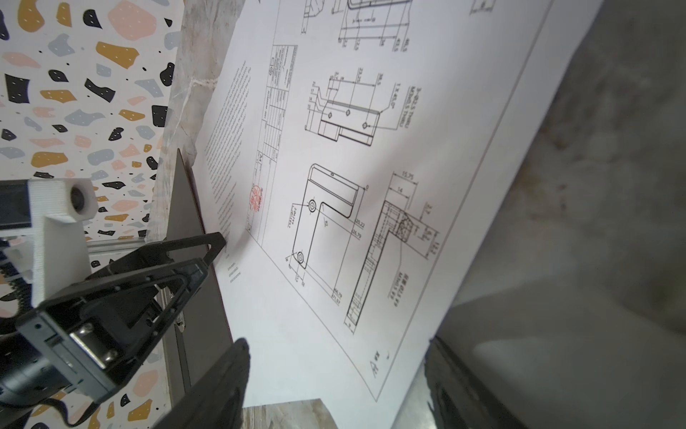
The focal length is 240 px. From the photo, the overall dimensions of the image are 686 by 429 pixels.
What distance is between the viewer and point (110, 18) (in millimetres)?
371

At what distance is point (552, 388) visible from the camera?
0.237 ft

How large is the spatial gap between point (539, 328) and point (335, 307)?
0.09m

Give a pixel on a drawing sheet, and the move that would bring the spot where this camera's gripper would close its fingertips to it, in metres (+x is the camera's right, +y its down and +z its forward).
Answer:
(371, 186), offset (0.017, -0.062, 0.024)

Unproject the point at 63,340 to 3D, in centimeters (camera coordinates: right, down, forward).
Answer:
(-15.1, 6.6, 13.1)

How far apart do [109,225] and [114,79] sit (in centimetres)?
49.1

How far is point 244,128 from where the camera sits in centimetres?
21.9

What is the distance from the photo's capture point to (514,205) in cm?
7.7

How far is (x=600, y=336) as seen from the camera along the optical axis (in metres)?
0.07

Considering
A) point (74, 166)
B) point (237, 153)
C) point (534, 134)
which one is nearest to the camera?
point (534, 134)

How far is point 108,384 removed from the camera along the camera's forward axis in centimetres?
13.9

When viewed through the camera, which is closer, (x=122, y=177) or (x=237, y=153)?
(x=237, y=153)

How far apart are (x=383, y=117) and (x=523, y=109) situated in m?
0.05

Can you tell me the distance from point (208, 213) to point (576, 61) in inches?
13.12

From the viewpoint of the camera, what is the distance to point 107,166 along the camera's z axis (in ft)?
1.87

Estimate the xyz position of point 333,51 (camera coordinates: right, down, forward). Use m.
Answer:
(-0.003, -0.084, 0.133)

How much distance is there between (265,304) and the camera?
20.0cm
